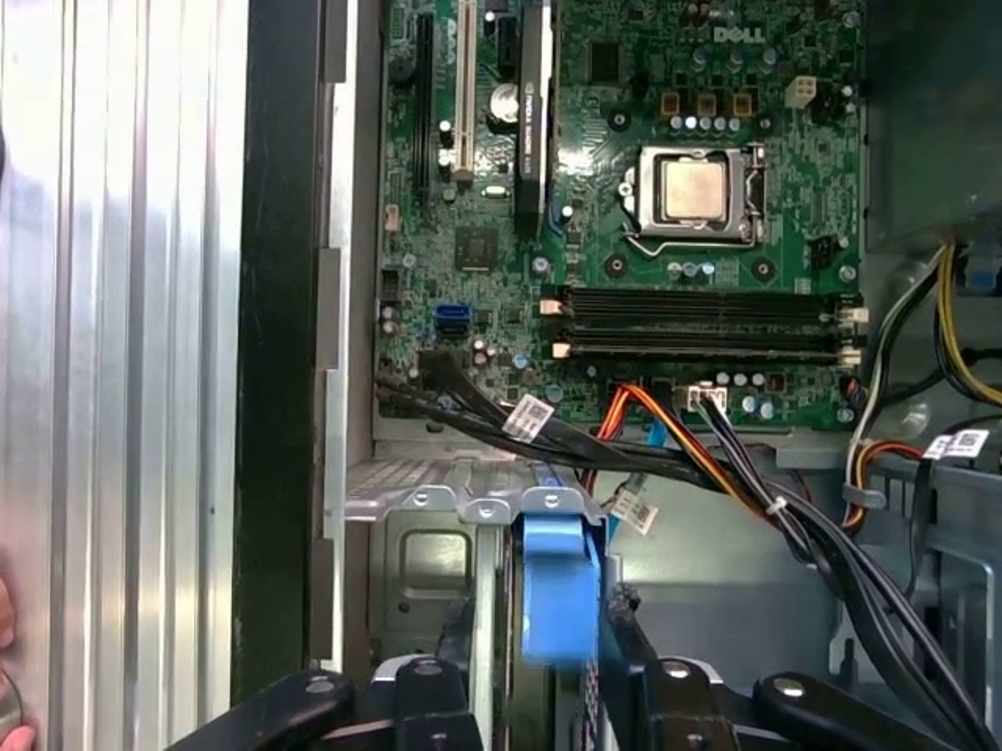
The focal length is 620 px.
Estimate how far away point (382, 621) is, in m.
0.32
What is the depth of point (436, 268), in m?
0.31
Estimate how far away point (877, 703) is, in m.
0.31
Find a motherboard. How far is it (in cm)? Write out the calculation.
Position in the image: (623, 179)
Endpoints: (382, 214), (861, 214)
Size in the image = 861 - 382 = 479 px
Actual size: about 24.6 cm
Depth = focal length * actual size / size in the image = 620 * 24.6 / 479 = 31.8 cm
